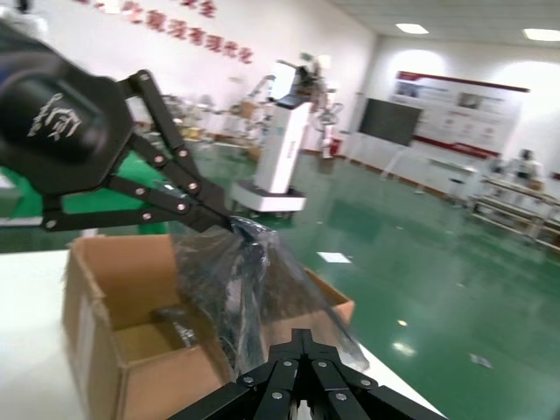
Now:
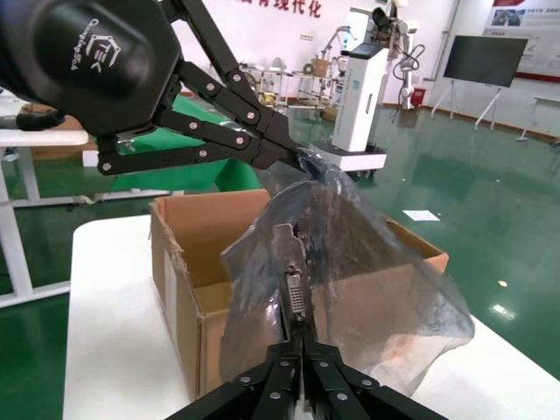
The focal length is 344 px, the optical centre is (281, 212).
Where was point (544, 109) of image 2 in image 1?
[435, 169]
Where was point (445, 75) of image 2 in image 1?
[359, 130]
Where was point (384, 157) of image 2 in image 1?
[303, 200]
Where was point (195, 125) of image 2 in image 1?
[142, 191]
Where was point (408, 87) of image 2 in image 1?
[326, 139]
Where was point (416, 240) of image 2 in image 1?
[329, 289]
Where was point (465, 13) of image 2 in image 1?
[376, 80]
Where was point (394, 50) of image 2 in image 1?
[315, 104]
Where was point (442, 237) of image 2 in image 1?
[352, 279]
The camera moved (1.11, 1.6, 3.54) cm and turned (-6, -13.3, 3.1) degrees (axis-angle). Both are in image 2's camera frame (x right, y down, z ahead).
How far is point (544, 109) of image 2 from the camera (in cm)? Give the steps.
Same point in image 1: (435, 169)
Lens distortion: small
With the camera's turn undone = (435, 169) rotated by (6, 13.3, -3.1) degrees = (545, 110)
Parallax in x = 545 − 544 = 1 px, too small to triangulate
Estimated depth ≈ 524.5 cm
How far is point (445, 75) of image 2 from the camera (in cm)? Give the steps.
Same point in image 1: (359, 130)
Lens distortion: small
With the camera's turn undone = (359, 130) rotated by (6, 13.3, -3.1) degrees = (447, 75)
Parallax in x = 447 − 445 = 2 px, too small to triangulate
Estimated depth ≈ 609.0 cm
